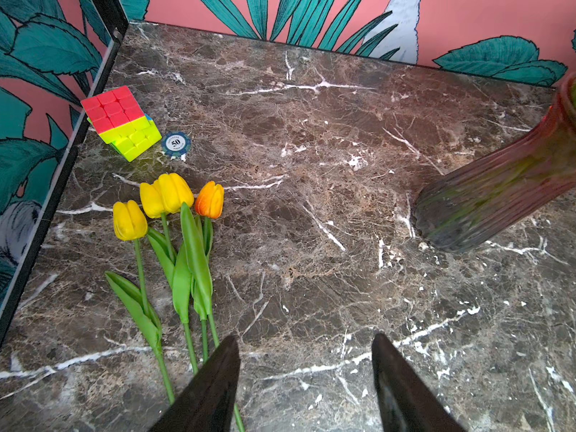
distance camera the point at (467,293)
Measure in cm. The point at (467,293) sits about 33.3 cm away.
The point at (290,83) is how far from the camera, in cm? Somewhere near 43.6 cm.
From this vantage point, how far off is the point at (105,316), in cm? The point at (105,316) sits about 28.3 cm away.
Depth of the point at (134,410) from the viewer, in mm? About 257 mm from the camera.
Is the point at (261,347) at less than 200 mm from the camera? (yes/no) no
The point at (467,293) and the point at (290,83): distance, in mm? Around 428 mm.
